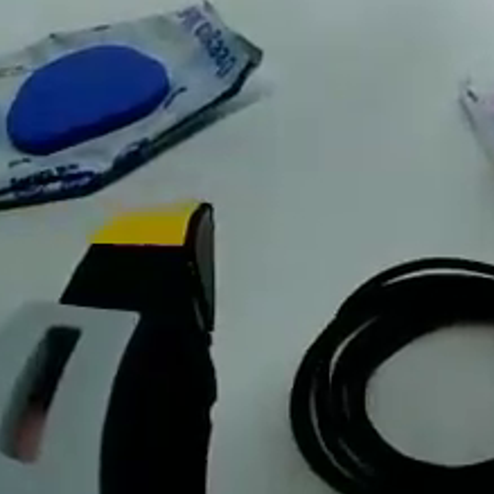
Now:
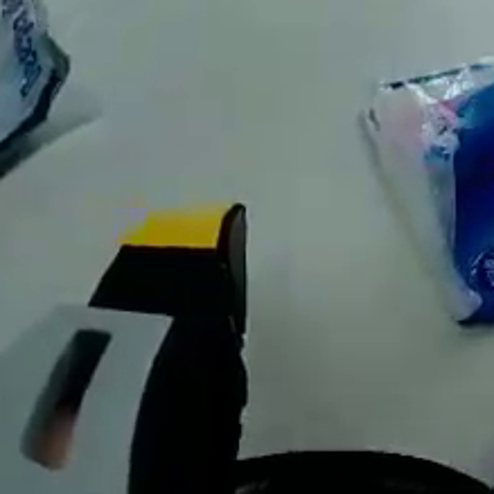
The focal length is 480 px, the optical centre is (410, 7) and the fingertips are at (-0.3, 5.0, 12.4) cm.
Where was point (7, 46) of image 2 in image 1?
[194, 45]
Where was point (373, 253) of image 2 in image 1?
[471, 174]
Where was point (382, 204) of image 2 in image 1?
[474, 146]
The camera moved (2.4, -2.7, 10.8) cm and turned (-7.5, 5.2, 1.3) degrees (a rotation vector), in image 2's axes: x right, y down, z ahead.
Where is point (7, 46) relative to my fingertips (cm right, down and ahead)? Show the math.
Match in image 1: (194, 45)
Lens distortion: too large to triangulate
Estimated depth ≈ 16.5 cm
Right of the camera ≈ -18.9 cm
Down from the camera ≈ 1.8 cm
Offset = (right, down, depth) - fingertips = (-18.9, 1.8, 16.5) - (-0.3, 5.0, 12.4) = (-18.6, -3.2, 4.1) cm
Would closing now pinch that exact spot? no
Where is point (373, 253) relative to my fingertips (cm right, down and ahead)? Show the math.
Match in image 1: (471, 174)
Lens distortion: too large to triangulate
Estimated depth ≈ 14.4 cm
Right of the camera ≈ -1.2 cm
Down from the camera ≈ 8.2 cm
Offset = (right, down, depth) - fingertips = (-1.2, 8.2, 14.4) - (-0.3, 5.0, 12.4) = (-0.9, 3.2, 2.0) cm
Would closing now pinch that exact spot? no
